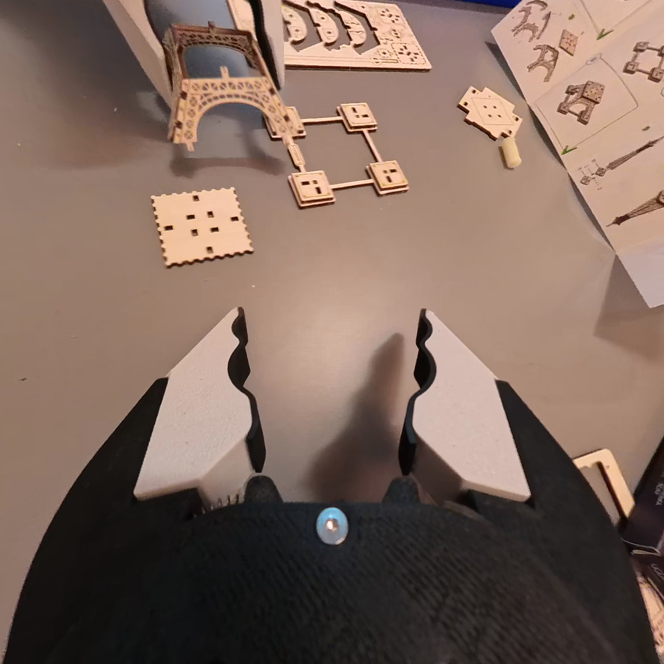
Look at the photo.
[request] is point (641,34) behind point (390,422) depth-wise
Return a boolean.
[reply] true
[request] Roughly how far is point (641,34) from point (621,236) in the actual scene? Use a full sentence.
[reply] Measured in 3D, the distance from point (641,34) to point (621,236) is 0.160 meters.
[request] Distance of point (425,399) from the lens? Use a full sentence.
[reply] In this image, the depth of point (425,399) is roughly 0.080 meters.
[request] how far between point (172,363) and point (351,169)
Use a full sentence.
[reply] The distance from point (172,363) to point (351,169) is 0.174 meters.
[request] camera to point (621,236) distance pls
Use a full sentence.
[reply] From where the picture was taken, point (621,236) is about 0.225 meters away.
